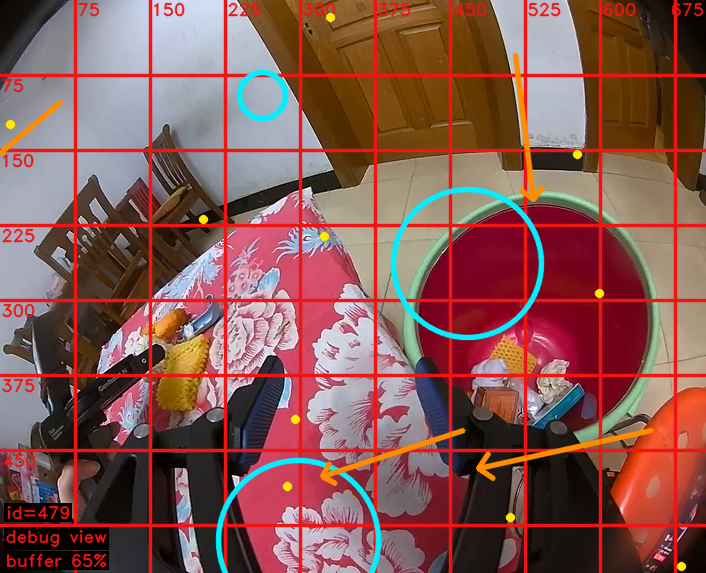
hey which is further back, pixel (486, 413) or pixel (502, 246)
Pixel (502, 246)
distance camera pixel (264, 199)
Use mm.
1709 millimeters
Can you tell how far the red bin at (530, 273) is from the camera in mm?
297 millimeters
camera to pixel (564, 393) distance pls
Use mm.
277 millimeters
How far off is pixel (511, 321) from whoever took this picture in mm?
385 millimeters
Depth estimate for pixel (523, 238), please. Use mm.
262 millimeters
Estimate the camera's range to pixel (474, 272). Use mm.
298 millimeters
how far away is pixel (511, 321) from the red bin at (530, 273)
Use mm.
118 millimeters
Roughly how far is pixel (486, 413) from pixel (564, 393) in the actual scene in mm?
348 millimeters
